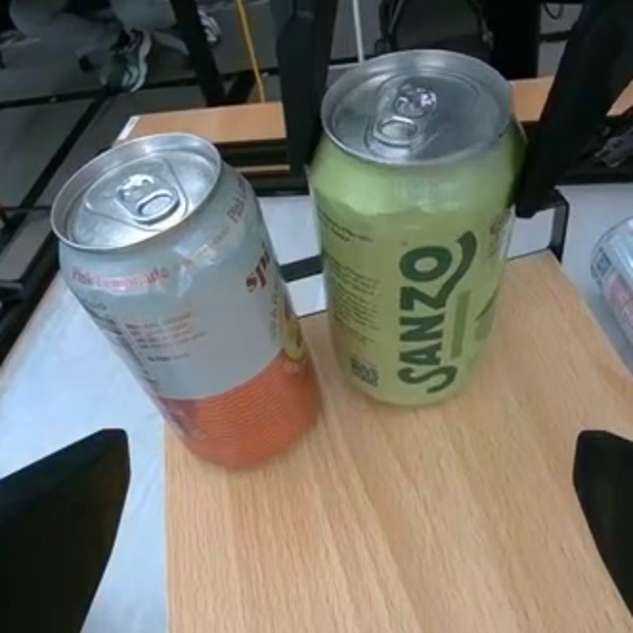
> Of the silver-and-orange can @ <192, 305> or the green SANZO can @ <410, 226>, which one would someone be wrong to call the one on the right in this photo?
the silver-and-orange can
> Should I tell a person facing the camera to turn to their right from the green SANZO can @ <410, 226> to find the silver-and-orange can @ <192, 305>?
yes
